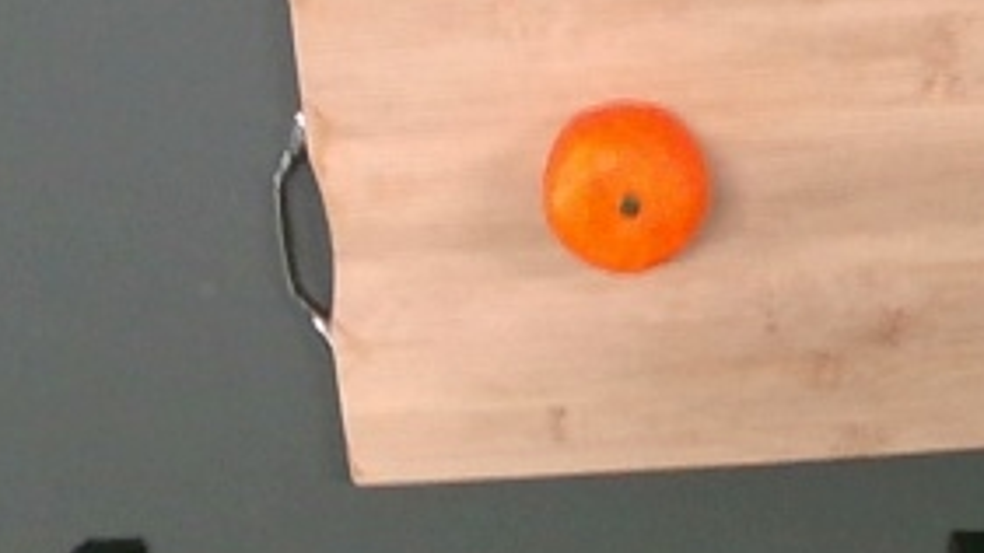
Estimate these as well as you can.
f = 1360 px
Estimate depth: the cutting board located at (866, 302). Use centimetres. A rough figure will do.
60 centimetres.
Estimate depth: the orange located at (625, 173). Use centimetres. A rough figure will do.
53 centimetres.
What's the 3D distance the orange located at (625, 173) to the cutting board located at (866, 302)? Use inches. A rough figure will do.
6 inches.
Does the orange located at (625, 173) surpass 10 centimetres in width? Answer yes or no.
No.
